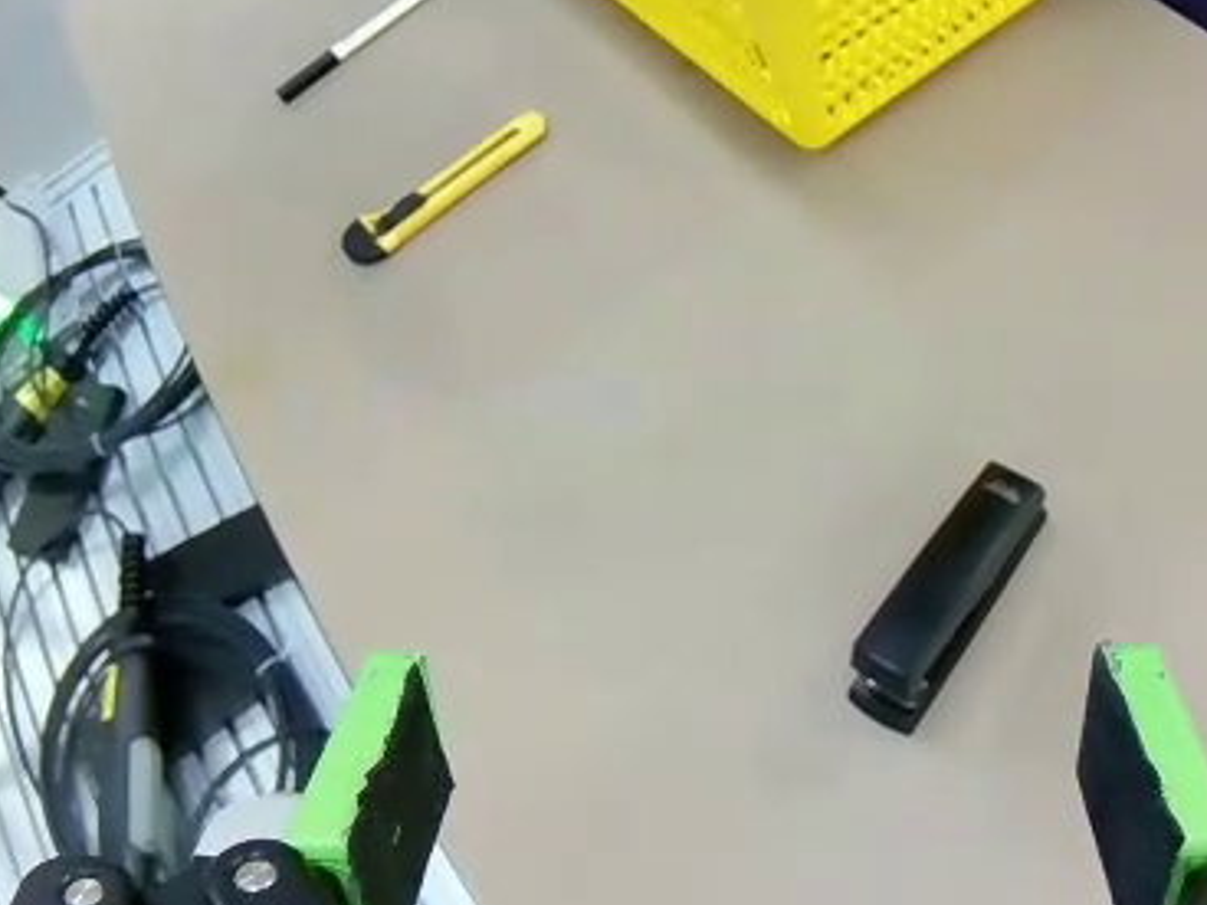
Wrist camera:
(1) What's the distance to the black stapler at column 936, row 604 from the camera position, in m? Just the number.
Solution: 0.465
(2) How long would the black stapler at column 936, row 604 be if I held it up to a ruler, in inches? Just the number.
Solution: 4.7
